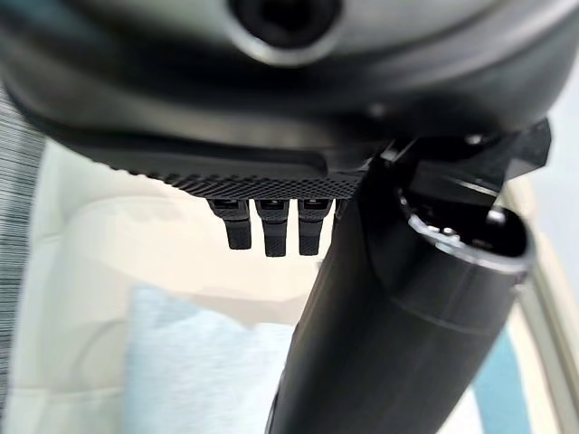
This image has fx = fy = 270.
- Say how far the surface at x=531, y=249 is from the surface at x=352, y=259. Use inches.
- around 1.5in
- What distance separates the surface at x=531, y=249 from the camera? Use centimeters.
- around 5.9cm
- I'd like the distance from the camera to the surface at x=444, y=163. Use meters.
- around 0.059m
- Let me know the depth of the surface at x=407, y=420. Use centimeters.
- around 7.1cm
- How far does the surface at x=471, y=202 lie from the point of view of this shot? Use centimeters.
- around 6.2cm
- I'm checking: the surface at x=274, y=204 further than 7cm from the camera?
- yes
